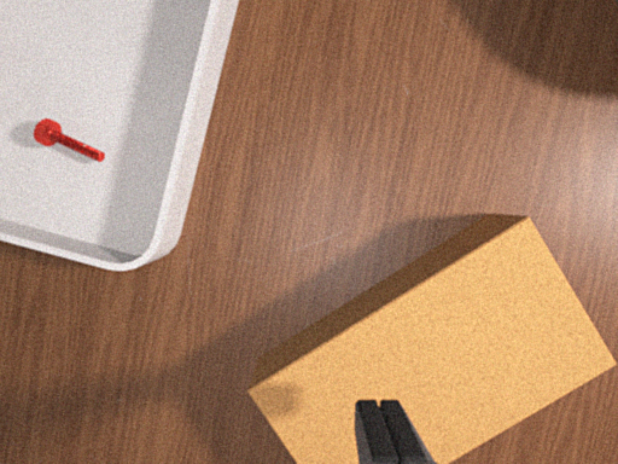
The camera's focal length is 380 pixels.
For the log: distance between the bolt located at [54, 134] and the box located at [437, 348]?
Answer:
22.5 cm
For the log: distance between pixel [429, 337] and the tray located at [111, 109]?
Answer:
20.6 cm
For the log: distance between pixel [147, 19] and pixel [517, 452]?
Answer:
32.6 cm
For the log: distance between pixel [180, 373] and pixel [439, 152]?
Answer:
19.8 cm
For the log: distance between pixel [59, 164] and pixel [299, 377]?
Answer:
17.5 cm
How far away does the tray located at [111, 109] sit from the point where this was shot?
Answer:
21.1 cm
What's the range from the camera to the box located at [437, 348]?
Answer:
18.3 cm
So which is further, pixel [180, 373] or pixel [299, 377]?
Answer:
Pixel [180, 373]
